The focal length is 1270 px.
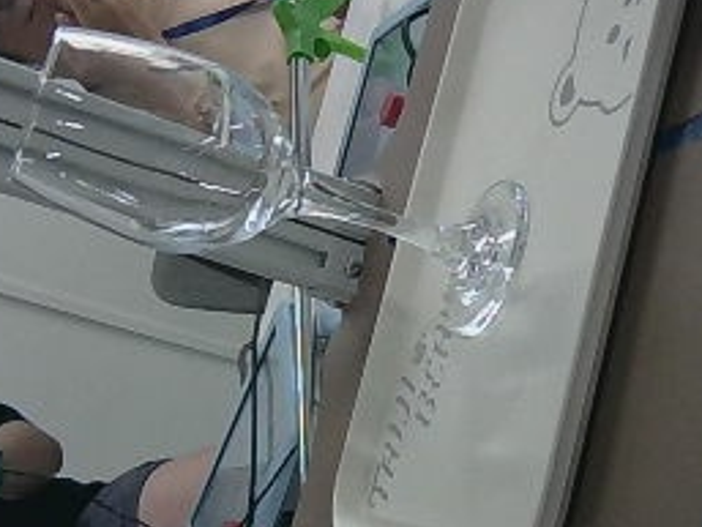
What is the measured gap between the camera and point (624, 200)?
42.8cm

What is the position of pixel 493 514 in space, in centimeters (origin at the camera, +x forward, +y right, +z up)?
(46.4, 5.2, -9.3)

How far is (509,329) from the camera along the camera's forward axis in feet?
1.650

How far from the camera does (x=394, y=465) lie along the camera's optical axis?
1.894ft

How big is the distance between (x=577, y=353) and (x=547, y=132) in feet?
0.464

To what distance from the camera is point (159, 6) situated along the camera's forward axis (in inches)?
65.03

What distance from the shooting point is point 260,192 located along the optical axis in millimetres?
499

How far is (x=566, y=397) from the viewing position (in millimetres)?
414

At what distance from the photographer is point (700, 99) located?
41.7cm

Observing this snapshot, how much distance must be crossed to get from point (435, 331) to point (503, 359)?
0.083m

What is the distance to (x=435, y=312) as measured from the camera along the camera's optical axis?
0.586 meters

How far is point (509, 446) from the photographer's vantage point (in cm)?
47.0

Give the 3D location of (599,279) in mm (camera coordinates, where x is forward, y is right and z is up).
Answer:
(423, 84, -5)

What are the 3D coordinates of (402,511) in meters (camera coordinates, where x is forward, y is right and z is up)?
(0.553, 0.023, -0.109)

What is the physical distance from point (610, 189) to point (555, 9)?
136 mm

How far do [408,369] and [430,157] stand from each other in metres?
0.114
